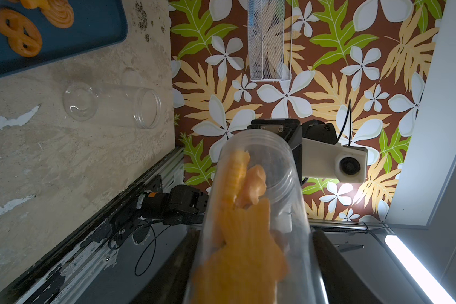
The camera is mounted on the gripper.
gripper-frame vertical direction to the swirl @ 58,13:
up
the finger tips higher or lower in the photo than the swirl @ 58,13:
lower
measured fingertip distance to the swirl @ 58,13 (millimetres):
372
